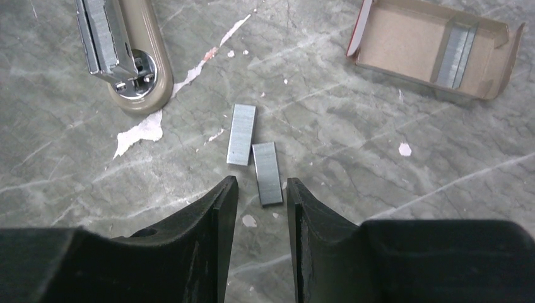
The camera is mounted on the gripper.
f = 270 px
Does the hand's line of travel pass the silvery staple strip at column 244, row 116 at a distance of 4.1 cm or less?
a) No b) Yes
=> b
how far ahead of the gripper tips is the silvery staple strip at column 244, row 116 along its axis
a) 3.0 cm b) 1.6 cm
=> a
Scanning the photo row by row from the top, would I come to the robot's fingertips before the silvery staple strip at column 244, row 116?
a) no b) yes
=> a
